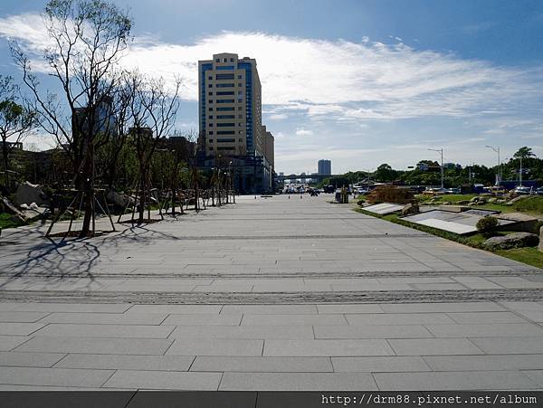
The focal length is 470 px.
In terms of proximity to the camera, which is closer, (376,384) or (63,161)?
(376,384)

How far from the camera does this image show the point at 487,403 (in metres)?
3.55

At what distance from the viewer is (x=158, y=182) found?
4516cm

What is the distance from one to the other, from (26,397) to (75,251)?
29.0 ft

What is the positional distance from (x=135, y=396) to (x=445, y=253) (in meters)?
9.11

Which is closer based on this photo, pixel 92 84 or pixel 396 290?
pixel 396 290

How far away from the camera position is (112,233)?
653 inches

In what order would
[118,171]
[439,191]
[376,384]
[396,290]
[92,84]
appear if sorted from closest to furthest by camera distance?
[376,384] → [396,290] → [92,84] → [118,171] → [439,191]

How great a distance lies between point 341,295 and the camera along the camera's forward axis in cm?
709

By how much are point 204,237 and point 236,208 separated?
68.4 feet

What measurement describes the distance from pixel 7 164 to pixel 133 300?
102 feet

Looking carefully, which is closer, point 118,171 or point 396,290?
point 396,290

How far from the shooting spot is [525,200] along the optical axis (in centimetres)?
2305

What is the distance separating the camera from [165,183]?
46.3m

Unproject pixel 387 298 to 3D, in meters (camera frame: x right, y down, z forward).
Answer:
(1.70, 1.39, 6.83)

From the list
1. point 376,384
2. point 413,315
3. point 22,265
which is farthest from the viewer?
point 22,265

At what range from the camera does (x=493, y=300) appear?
261 inches

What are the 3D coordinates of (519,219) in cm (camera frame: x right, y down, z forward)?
(726, 45, 1368)

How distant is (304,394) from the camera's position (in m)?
3.72

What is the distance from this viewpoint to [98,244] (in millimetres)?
13516

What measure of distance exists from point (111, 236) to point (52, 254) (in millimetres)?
4175

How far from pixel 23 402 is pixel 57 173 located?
114ft

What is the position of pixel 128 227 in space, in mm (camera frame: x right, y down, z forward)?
(-5862, 962, 19125)
